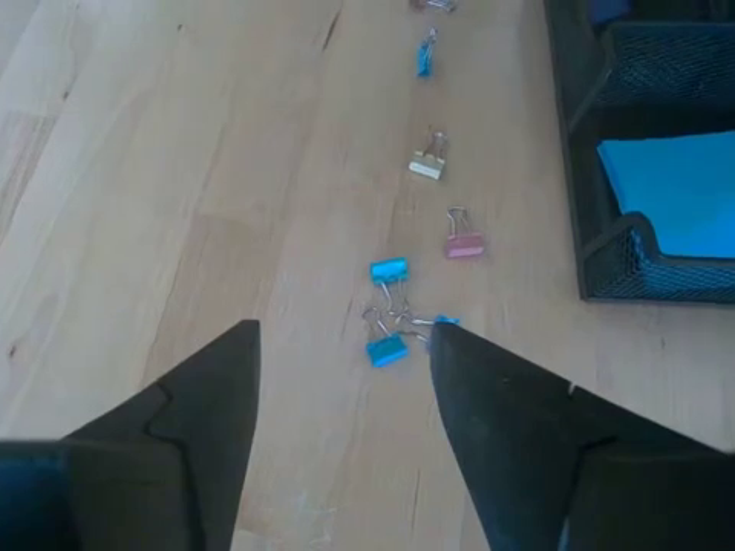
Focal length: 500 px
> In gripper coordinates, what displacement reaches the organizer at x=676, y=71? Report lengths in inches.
right: 6.2 in, up: 2.5 in and forward: 5.5 in
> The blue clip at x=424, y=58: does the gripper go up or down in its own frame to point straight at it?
up
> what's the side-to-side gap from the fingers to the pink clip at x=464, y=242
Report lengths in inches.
right: 2.6 in
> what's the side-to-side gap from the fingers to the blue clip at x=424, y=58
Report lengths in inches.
right: 2.3 in
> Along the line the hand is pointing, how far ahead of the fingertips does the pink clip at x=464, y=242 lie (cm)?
12.3 cm
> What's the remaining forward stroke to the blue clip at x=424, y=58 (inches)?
7.6 in
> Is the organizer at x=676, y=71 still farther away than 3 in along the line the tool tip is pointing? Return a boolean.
true
